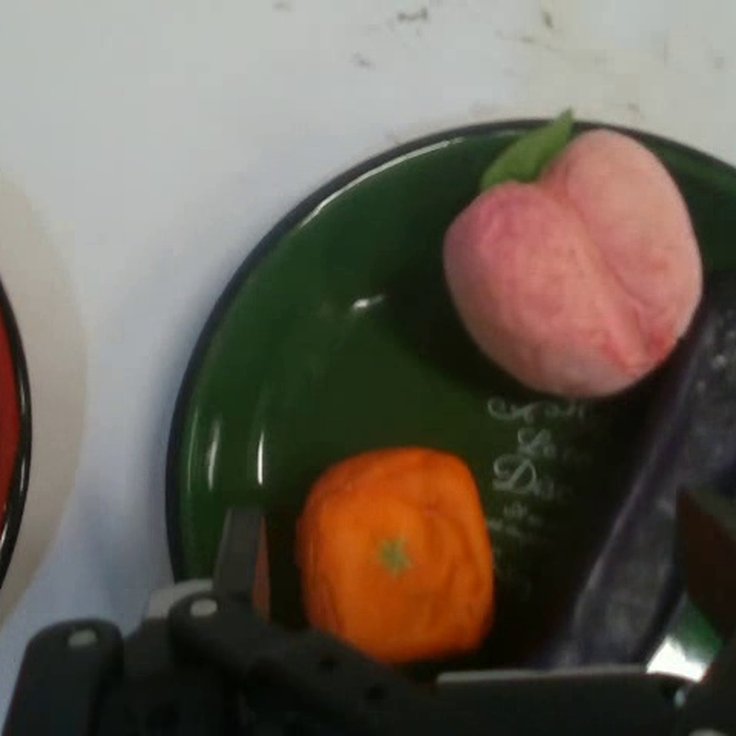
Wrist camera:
From the camera's view, can you rule out the orange toy tangerine @ (393,543) being to the right of the pink peach?

Yes

Which direction, left or right, in the image should the pink peach be carried to place it onto the orange toy tangerine @ (393,543)?

Left

A caption banner slides in from one edge of the photo. From which edge, top or bottom, must it come to cover the pink peach before the orange toy tangerine @ (393,543)?

Top

